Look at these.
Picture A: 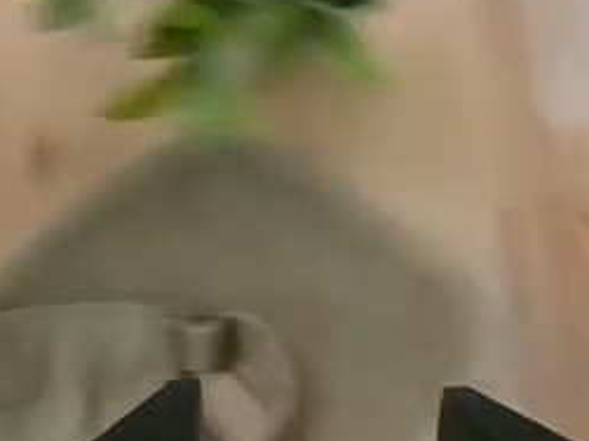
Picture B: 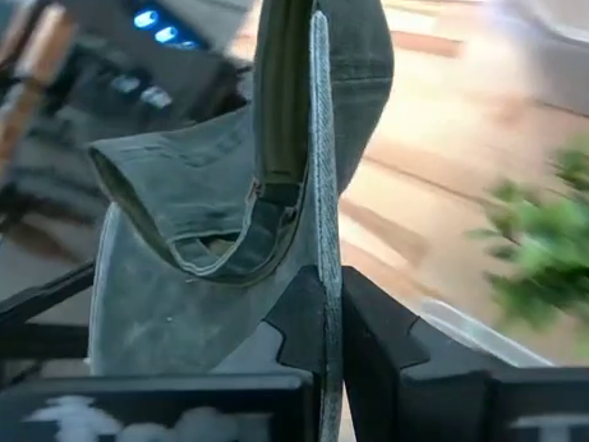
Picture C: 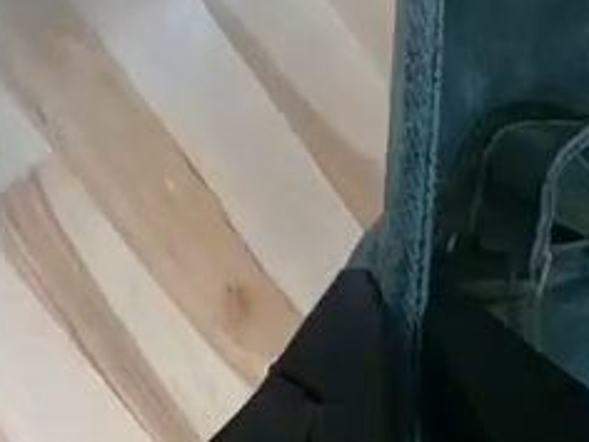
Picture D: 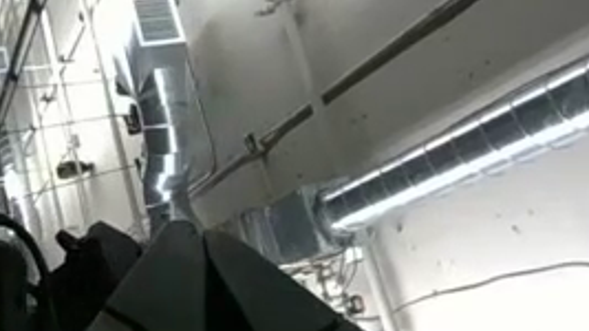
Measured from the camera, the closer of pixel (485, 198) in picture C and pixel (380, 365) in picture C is pixel (380, 365) in picture C.
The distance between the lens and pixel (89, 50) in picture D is 479.4 cm.
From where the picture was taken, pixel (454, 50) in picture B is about 46.9 cm away.
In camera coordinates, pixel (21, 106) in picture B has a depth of 127.1 cm.
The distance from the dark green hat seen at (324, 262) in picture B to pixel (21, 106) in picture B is 149.4 cm.
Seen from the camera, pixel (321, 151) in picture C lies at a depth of 40.8 cm.
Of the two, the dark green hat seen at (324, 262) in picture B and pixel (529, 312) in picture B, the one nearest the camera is the dark green hat seen at (324, 262) in picture B.
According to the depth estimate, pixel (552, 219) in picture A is 33.8 cm from the camera.
